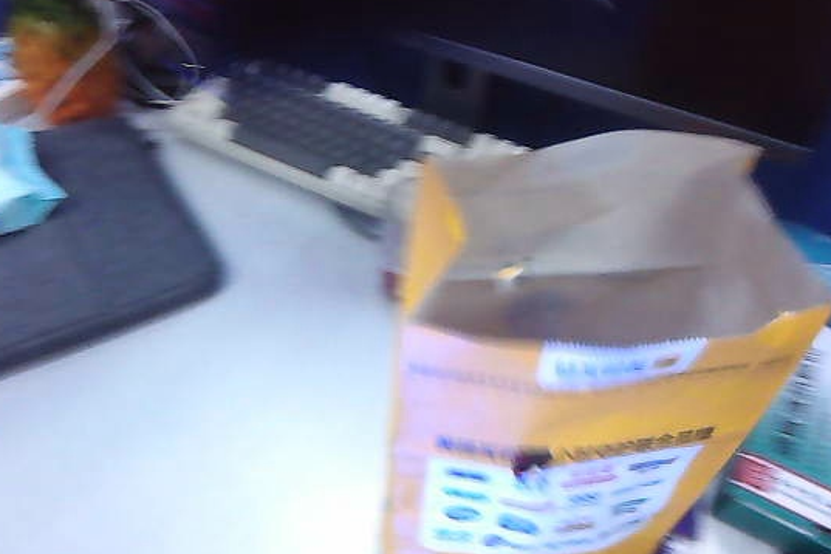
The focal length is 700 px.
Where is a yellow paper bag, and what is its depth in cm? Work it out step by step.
Location: (585, 396)
Opposite edges: (396, 365), (782, 385)
Size in the image = √((782 - 396)² + (385 - 365)²) = 387 px
True size ≈ 14.8 cm
Distance = focal length · true size / size in the image = 700 · 14.8 / 387 = 26.8 cm
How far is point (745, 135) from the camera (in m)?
0.503
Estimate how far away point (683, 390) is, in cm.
25.5
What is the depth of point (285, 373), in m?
0.562
